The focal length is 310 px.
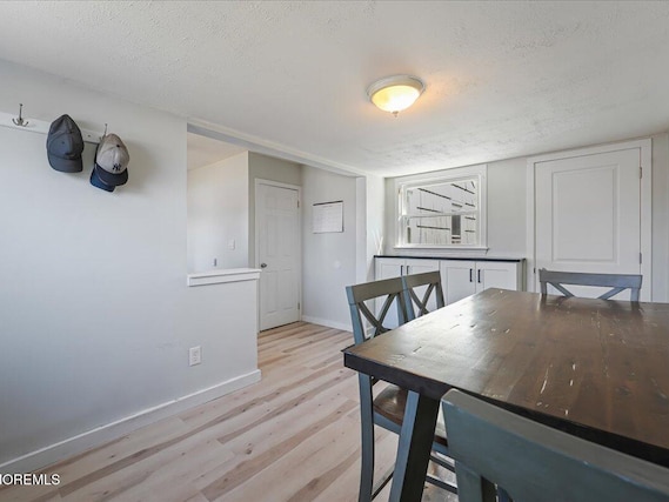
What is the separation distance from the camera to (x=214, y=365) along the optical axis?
235 cm

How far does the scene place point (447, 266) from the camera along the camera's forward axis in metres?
3.52

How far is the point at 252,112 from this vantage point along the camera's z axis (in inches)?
83.6

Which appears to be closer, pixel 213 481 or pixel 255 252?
pixel 213 481

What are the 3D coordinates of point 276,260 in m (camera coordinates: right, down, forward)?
(-0.83, 0.13, 4.31)

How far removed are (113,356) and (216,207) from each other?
281 centimetres

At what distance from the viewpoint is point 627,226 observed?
2.84 metres

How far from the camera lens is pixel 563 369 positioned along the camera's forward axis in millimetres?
898

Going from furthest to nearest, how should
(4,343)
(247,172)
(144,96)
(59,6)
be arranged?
(247,172), (144,96), (4,343), (59,6)

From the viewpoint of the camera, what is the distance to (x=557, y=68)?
1.66m

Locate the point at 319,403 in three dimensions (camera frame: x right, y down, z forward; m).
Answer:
(-0.12, 1.14, 2.28)

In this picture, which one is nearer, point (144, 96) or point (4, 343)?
point (4, 343)

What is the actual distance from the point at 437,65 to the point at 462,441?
5.66ft

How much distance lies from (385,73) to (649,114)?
2027 mm

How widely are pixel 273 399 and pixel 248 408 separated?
0.21m

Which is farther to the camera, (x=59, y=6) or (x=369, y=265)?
(x=369, y=265)

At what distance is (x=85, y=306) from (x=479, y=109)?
2779 mm

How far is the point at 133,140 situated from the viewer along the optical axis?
191cm

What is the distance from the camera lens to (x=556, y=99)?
2.01 metres

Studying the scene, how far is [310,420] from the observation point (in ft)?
6.80

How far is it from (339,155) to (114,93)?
1.97 m

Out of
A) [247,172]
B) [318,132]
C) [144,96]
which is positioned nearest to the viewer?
[144,96]

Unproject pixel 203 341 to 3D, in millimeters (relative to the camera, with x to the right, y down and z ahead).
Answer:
(-996, 686, 2280)
